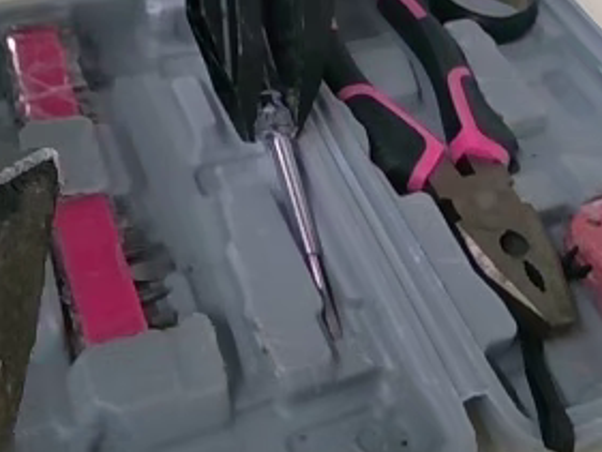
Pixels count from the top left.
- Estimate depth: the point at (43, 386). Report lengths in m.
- Estimated at 0.206 meters.
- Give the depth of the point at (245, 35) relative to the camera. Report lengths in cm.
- Roughly 23.9 centimeters.
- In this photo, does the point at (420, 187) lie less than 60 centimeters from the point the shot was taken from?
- Yes
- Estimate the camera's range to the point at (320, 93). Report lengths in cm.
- Looks like 27.1 centimeters.
